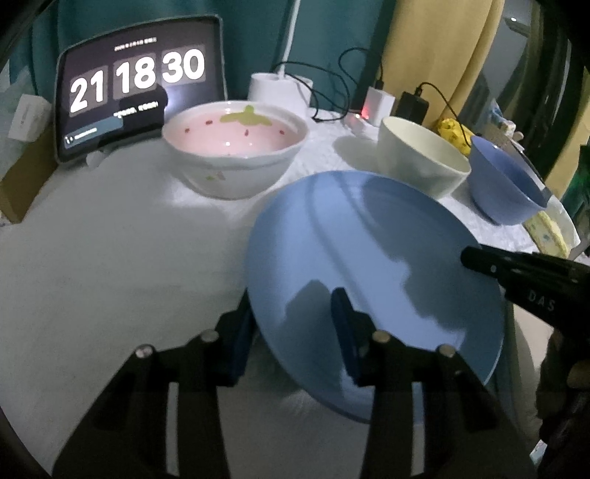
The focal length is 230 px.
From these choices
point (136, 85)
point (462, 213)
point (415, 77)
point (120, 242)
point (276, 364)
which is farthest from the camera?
point (415, 77)

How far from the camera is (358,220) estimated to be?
0.584 ft

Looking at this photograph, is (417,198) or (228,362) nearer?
(228,362)

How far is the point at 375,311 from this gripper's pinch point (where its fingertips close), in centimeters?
5.3

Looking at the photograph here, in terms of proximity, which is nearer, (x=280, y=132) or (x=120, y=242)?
(x=120, y=242)

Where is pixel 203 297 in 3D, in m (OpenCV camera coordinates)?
(-0.055, 0.036, 0.127)

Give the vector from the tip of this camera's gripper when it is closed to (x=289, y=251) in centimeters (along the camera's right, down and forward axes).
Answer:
(-0.2, -2.7, 1.1)

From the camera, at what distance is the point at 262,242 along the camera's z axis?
13.0 cm

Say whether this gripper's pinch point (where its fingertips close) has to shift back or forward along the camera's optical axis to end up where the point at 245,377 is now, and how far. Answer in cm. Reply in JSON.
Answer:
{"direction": "back", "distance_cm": 2.8}

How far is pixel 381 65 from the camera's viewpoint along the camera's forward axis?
282 mm

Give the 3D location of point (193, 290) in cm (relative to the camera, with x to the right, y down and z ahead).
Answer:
(-6.2, 3.2, 12.8)

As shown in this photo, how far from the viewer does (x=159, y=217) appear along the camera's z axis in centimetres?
15.8

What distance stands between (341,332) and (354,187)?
13.4 cm

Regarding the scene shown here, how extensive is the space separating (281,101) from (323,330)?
11.16 inches

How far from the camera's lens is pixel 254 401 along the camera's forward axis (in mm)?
94

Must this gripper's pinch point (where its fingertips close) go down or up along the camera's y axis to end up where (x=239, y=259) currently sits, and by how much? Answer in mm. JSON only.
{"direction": "up", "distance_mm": 20}

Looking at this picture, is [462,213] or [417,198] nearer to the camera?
[417,198]

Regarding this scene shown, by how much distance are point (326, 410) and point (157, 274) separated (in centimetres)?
13.2

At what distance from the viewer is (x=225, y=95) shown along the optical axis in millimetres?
250

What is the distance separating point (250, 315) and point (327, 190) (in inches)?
4.78

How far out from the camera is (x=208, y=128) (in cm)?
19.5

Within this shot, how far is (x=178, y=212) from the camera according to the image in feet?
0.540

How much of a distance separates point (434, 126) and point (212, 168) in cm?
48.8

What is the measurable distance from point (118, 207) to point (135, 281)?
8.2 centimetres

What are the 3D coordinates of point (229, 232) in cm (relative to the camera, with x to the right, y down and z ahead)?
(-4.7, -0.4, 16.2)

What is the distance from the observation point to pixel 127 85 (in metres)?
0.174

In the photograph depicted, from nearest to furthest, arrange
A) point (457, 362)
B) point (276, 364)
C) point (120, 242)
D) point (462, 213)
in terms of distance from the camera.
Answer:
point (457, 362) → point (276, 364) → point (120, 242) → point (462, 213)
